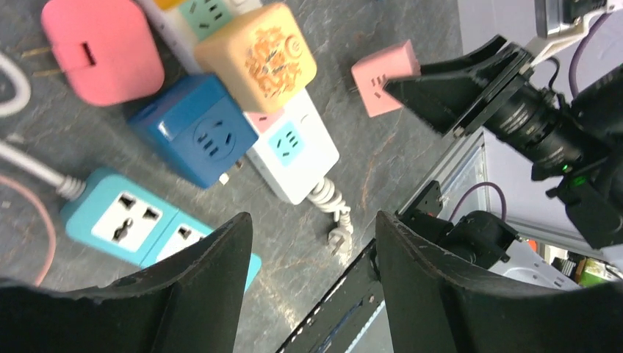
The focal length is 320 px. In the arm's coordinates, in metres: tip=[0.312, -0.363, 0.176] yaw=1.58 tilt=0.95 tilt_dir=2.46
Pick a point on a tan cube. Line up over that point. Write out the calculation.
Tan cube: at (256, 53)
Going straight down, the gripper lands at: (214, 182)
Offset right in the picture ≈ 0.018 m
Offset up in the picture ≈ 0.084 m
Picture right, in the arm's axes = (cos(yaw), sin(yaw)) = (cos(1.58), sin(1.58)) = (-0.009, 1.000)
Picture up, in the arm's axes = (-sin(yaw), cos(yaw)) = (-1.000, -0.009)
Move = offset right · picture right + offset up · picture up = 0.018 · (-0.009, 1.000) + 0.084 · (-1.000, -0.009) = (-0.084, 0.017) m
New position = tip + move = (0.312, -0.363) + (-0.084, 0.017) = (0.228, -0.346) m
Length of the move = √((-0.084)² + 0.017²) = 0.086 m
Lined up to begin with (within 0.02 m)? 0.086 ≥ 0.02, so no
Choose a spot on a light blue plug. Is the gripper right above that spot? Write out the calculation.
Light blue plug: at (122, 220)
Going straight down, the gripper lands at: (214, 182)
Offset right in the picture ≈ -0.055 m
Offset up in the picture ≈ -0.023 m
Picture right, in the arm's axes = (cos(yaw), sin(yaw)) = (cos(1.58), sin(1.58)) = (-0.009, 1.000)
Picture up, in the arm's axes = (-sin(yaw), cos(yaw)) = (-1.000, -0.009)
Move = offset right · picture right + offset up · picture up = -0.055 · (-0.009, 1.000) + (-0.023) · (-1.000, -0.009) = (0.023, -0.055) m
New position = tip + move = (0.312, -0.363) + (0.023, -0.055) = (0.335, -0.418) m
Length of the move = √(0.023² + (-0.055)²) = 0.060 m
Lined up (within 0.02 m)? 0.060 ≥ 0.02, so no
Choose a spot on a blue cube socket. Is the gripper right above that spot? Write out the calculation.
Blue cube socket: at (193, 126)
Going straight down, the gripper lands at: (214, 182)
Offset right in the picture ≈ -0.013 m
Offset up in the picture ≈ 0.039 m
Picture right, in the arm's axes = (cos(yaw), sin(yaw)) = (cos(1.58), sin(1.58)) = (-0.009, 1.000)
Picture up, in the arm's axes = (-sin(yaw), cos(yaw)) = (-1.000, -0.009)
Move = offset right · picture right + offset up · picture up = -0.013 · (-0.009, 1.000) + 0.039 · (-1.000, -0.009) = (-0.039, -0.013) m
New position = tip + move = (0.312, -0.363) + (-0.039, -0.013) = (0.273, -0.376) m
Length of the move = √((-0.039)² + (-0.013)²) = 0.041 m
Lined up (within 0.02 m)? 0.041 ≥ 0.02, so no
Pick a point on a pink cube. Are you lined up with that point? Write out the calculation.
Pink cube: at (392, 62)
Going straight down, the gripper lands at: (214, 182)
Offset right in the picture ≈ 0.190 m
Offset up in the picture ≈ 0.097 m
Picture right, in the arm's axes = (cos(yaw), sin(yaw)) = (cos(1.58), sin(1.58)) = (-0.009, 1.000)
Picture up, in the arm's axes = (-sin(yaw), cos(yaw)) = (-1.000, -0.009)
Move = offset right · picture right + offset up · picture up = 0.190 · (-0.009, 1.000) + 0.097 · (-1.000, -0.009) = (-0.099, 0.189) m
New position = tip + move = (0.312, -0.363) + (-0.099, 0.189) = (0.213, -0.174) m
Length of the move = √((-0.099)² + 0.189²) = 0.213 m
Lined up (within 0.02 m)? 0.213 ≥ 0.02, so no
